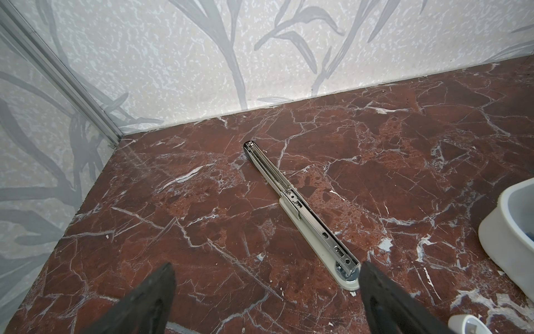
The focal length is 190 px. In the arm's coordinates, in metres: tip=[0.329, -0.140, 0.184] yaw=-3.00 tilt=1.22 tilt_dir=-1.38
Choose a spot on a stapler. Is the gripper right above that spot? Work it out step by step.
Stapler: at (300, 213)
Spot straight below the gripper: (284, 320)
Offset right in the picture ≈ 0.033 m
Offset up in the picture ≈ 0.112 m
Picture right, in the arm's axes = (cos(yaw), sin(yaw)) = (cos(-3.00), sin(-3.00)) = (-0.990, -0.141)
Picture up, in the arm's axes = (-sin(yaw), cos(yaw)) = (0.141, -0.990)
Move = offset right · picture right + offset up · picture up = 0.033 · (-0.990, -0.141) + 0.112 · (0.141, -0.990) = (-0.017, -0.116) m
Goal = tip + move = (0.329, -0.140) + (-0.017, -0.116) = (0.312, -0.256) m
Length of the move = √((-0.017)² + (-0.116)²) = 0.117 m
Lined up (within 0.02 m)? 0.117 ≥ 0.02, so no
